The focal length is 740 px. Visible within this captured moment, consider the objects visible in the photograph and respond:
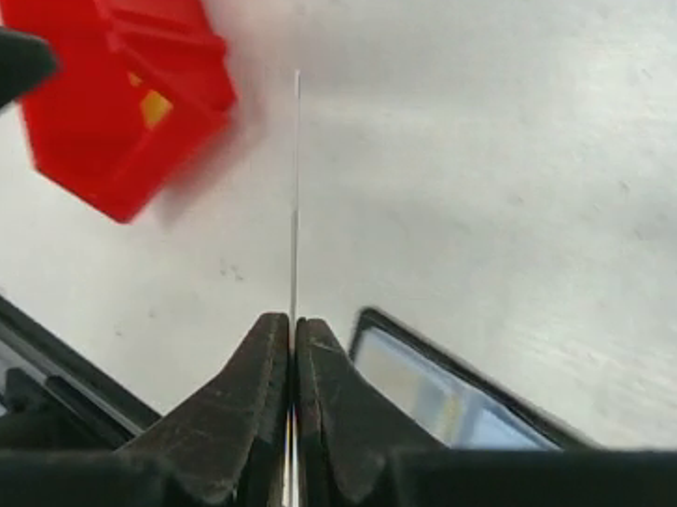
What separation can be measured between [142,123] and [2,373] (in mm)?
335

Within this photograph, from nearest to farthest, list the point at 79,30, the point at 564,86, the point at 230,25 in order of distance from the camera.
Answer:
1. the point at 564,86
2. the point at 230,25
3. the point at 79,30

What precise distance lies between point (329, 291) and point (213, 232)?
103 mm

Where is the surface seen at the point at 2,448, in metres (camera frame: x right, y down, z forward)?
(-0.254, 0.147, 0.544)

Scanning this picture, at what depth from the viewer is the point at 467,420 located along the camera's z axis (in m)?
0.32

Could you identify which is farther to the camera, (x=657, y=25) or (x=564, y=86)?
(x=564, y=86)

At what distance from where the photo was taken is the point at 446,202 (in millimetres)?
322

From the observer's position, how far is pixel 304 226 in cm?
38.6

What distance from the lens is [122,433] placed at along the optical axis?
0.53 meters

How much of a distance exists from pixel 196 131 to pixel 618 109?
22.0 cm

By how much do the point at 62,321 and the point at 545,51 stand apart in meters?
0.46

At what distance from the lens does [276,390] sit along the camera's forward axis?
10.1 centimetres

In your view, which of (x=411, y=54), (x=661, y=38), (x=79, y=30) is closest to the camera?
(x=661, y=38)

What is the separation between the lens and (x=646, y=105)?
0.26m

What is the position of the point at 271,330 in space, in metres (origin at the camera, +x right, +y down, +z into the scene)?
(-0.012, 0.014, 0.132)

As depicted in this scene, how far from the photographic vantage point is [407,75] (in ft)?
1.10

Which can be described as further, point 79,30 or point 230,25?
point 79,30

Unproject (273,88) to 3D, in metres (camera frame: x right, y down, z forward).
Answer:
(-0.036, -0.090, 0.398)

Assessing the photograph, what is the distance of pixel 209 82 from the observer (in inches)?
15.96

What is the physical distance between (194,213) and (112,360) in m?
0.15

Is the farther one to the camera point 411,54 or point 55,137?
point 55,137

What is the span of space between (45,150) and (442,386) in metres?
0.28

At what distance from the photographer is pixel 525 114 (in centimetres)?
29.3
